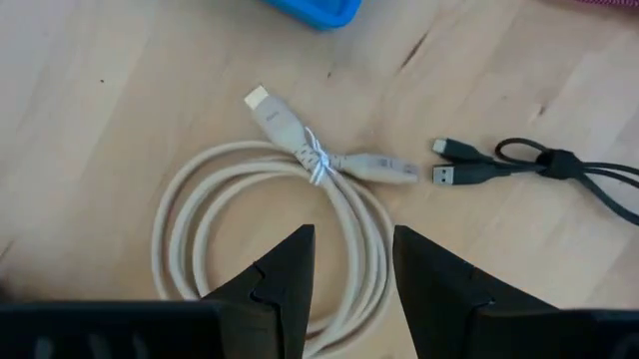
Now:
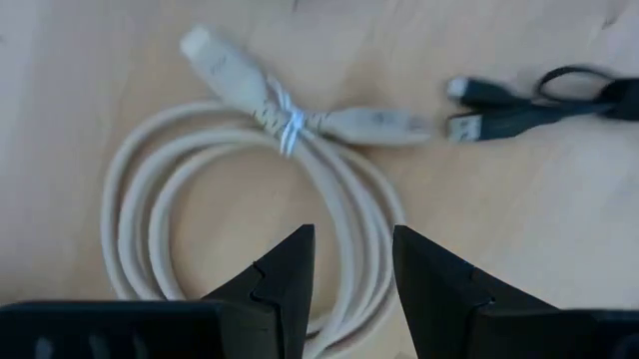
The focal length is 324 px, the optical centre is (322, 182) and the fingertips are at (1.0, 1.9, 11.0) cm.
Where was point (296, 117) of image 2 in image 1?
[324, 157]
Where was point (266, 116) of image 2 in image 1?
[303, 155]
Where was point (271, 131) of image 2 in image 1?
[306, 165]
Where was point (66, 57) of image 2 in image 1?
[149, 98]
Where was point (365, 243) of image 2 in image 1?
[367, 255]
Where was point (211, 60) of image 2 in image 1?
[267, 111]
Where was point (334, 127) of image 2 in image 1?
[350, 166]
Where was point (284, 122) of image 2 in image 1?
[316, 160]
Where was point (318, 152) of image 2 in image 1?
[337, 184]
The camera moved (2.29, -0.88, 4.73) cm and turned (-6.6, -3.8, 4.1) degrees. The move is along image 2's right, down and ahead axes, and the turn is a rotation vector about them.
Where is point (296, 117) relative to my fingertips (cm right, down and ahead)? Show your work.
Same point in image 1: (324, 157)
Lens distortion: small
Corrected for the turn = (324, 157) rotated by (6.6, 3.8, -4.1) degrees = (343, 118)
Shift in x = 343 - 296 = 47 px
Pixels from centre = 343 - 322 = 21 px
Depth = (focal length * move right - pixels from centre * move ahead) / shift = (324 * 2.29 - 21 * 4.73) / 47 = (741.96 - 99.33) / 47 = 642.63 / 47 = 13.7 cm
Right of the camera = (x - centre x) * depth / focal length = (296 - 322) * 13.7 / 324 = -1.1 cm
Down from the camera = (y - centre y) * depth / focal length = (117 - 182) * 13.7 / 324 = -2.7 cm
Offset = (right, down, depth) - fingertips = (-1.1, -2.7, 13.7) - (1.0, 1.9, 11.0) = (-2.1, -4.6, 2.7) cm
Is that point where the fingertips would close? no
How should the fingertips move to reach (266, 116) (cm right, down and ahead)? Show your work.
Same point in image 1: (303, 155)
Lens distortion: small
Corrected for the turn = (303, 155) rotated by (6.6, 3.8, -4.1) degrees = (321, 118)
Shift in x = 321 - 266 = 55 px
Pixels from centre = 321 - 322 = -1 px
Depth = (focal length * move right - pixels from centre * move ahead) / shift = (324 * 2.29 - (-1) * 4.73) / 55 = (741.96 - (-4.73)) / 55 = 746.69 / 55 = 13.6 cm
Right of the camera = (x - centre x) * depth / focal length = (266 - 322) * 13.6 / 324 = -2.4 cm
Down from the camera = (y - centre y) * depth / focal length = (116 - 182) * 13.6 / 324 = -2.8 cm
Offset = (right, down, depth) - fingertips = (-2.4, -2.8, 13.6) - (1.0, 1.9, 11.0) = (-3.4, -4.7, 2.6) cm
Is that point where the fingertips would close? no
